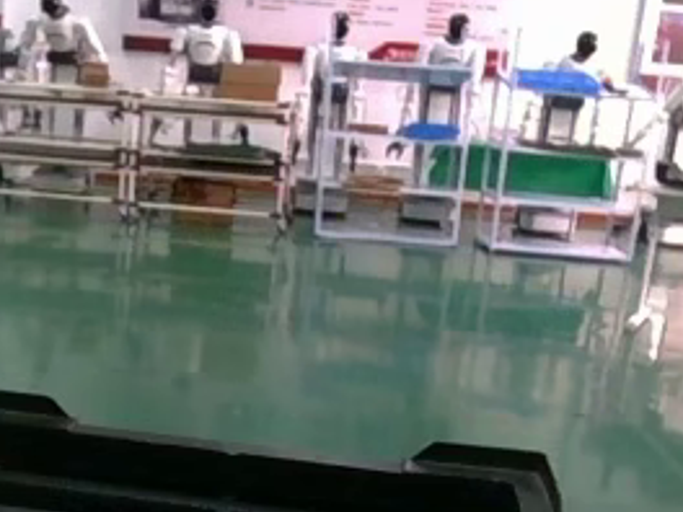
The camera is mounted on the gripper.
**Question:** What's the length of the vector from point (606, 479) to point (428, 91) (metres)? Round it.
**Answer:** 3.2

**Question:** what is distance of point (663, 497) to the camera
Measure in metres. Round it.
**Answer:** 2.8

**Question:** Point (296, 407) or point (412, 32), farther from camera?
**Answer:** point (412, 32)

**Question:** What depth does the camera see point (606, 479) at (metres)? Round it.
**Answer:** 2.9

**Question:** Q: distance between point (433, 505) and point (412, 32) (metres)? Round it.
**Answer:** 5.9

